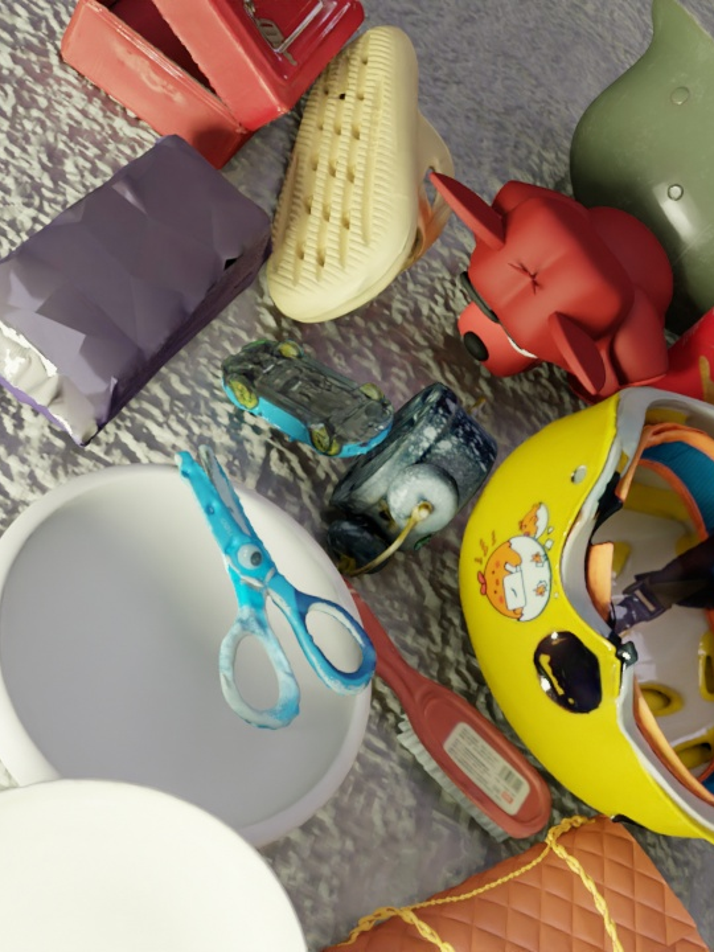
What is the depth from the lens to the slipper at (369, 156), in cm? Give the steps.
Opposite edges: (397, 27), (316, 323)
Physical size parallel to the image plane ≈ 19.1 cm
Size in pixels = √((397 − 316)² + (323 − 27)²) = 307 px
Focal length ≈ 1210 px
Distance from the camera = focal length × physical size / size in pixels = 1210 × 19.1 / 307 = 75.3 cm
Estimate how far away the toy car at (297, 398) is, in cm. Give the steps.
Opposite edges: (229, 357), (383, 439)
Physical size parallel to the image plane ≈ 9.5 cm
Size in pixels = √((383 − 229)² + (439 − 357)²) = 174 px
Distance from the camera = focal length × physical size / size in pixels = 1210 × 9.5 / 174 = 66.1 cm
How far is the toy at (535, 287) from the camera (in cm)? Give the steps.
Opposite edges: (461, 284), (672, 284)
Physical size parallel to the image plane ≈ 13.0 cm
Size in pixels = 672 − 461 = 211 px
Distance from the camera = focal length × physical size / size in pixels = 1210 × 13.0 / 211 = 74.5 cm
